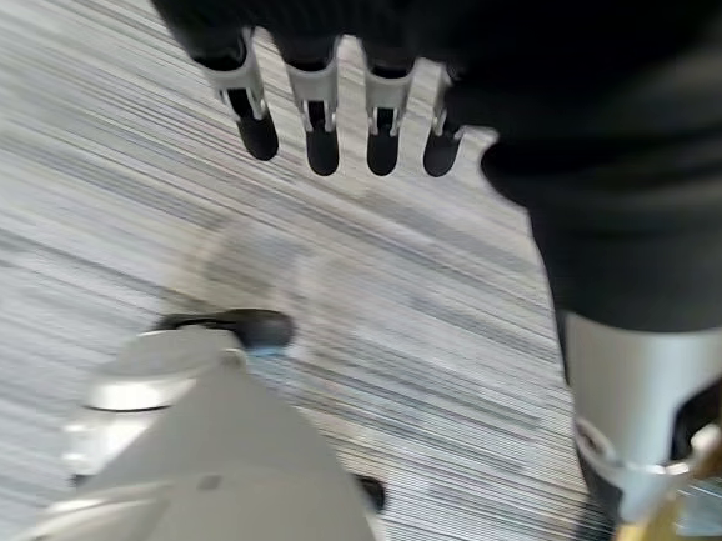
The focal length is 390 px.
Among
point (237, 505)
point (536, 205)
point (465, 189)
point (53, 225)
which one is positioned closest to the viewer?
point (536, 205)

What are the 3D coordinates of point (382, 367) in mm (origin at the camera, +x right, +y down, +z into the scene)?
(36, 161, 635)

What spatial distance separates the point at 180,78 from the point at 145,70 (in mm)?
46

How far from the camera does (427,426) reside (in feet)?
2.13

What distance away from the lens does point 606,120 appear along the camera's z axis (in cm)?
5.4

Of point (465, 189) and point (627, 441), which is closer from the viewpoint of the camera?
point (627, 441)

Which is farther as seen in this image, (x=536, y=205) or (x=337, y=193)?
(x=337, y=193)

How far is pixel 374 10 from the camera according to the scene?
0.07 meters

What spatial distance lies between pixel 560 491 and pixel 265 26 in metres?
0.86

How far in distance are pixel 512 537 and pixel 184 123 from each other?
0.87 meters

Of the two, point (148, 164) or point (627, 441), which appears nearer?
point (627, 441)

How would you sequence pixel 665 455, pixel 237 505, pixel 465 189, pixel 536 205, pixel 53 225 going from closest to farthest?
pixel 536 205
pixel 665 455
pixel 237 505
pixel 53 225
pixel 465 189

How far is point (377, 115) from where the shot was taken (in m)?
0.16

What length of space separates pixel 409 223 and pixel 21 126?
554mm

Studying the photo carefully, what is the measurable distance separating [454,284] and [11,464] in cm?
69.0

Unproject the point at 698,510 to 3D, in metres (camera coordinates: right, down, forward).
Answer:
(0.558, 0.397, 0.619)

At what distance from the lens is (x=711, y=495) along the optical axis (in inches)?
24.30

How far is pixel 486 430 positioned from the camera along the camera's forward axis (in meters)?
0.67

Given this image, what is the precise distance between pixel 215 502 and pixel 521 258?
669mm

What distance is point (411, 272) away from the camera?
25.64 inches

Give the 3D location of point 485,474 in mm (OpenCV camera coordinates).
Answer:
(218, 358, 668)

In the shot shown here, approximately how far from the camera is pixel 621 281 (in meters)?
0.07

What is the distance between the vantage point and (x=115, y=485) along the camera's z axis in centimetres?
14.9
